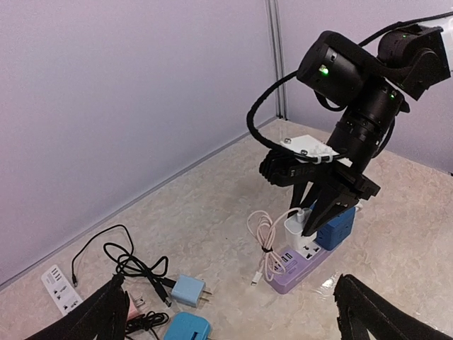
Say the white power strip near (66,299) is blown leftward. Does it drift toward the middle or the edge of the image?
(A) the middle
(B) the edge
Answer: (B) the edge
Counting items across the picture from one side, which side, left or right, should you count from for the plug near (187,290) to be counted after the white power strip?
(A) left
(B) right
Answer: (A) left
